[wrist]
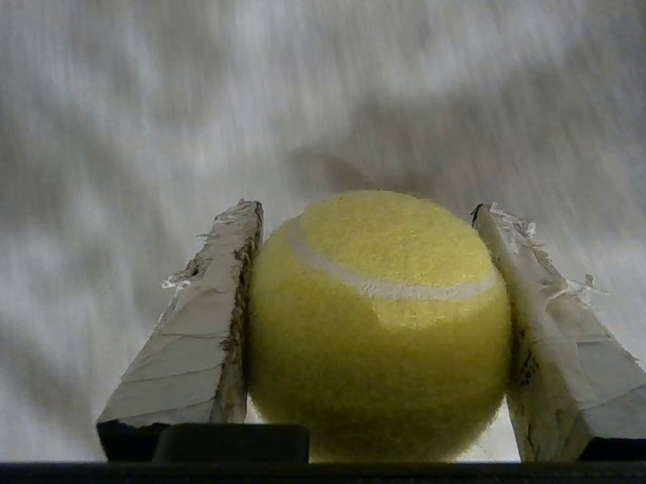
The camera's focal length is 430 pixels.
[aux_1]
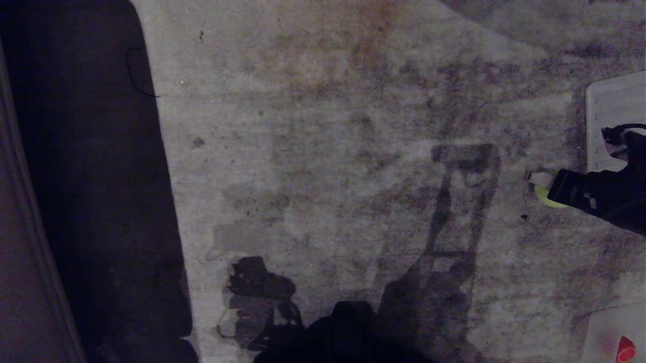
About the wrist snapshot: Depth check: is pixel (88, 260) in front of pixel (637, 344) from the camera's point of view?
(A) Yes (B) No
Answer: A
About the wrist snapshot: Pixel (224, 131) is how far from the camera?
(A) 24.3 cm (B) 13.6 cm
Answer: B
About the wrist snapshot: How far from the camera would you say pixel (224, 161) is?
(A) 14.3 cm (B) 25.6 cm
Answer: A
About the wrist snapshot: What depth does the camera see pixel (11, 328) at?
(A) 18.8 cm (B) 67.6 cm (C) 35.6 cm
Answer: A
